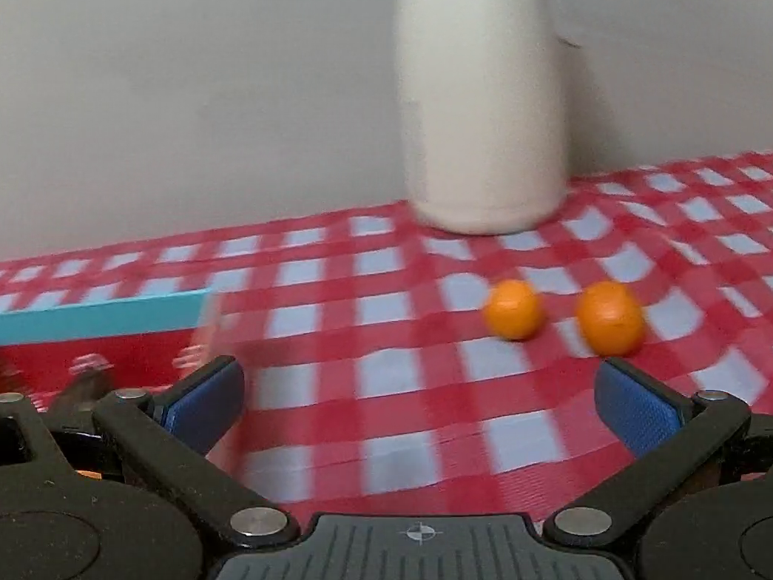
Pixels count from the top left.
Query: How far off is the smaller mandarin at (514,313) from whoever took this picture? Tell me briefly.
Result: Its depth is about 11.3 inches.
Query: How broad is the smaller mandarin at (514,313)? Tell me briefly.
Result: roughly 1.2 inches
